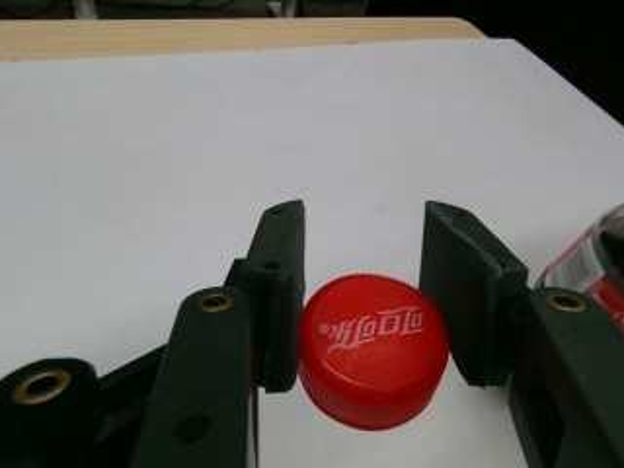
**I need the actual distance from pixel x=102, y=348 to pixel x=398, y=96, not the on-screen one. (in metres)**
0.336 meters.

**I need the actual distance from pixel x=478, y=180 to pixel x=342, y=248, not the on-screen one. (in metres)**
0.157 meters.

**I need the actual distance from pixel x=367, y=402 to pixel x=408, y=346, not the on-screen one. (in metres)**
0.014 meters.

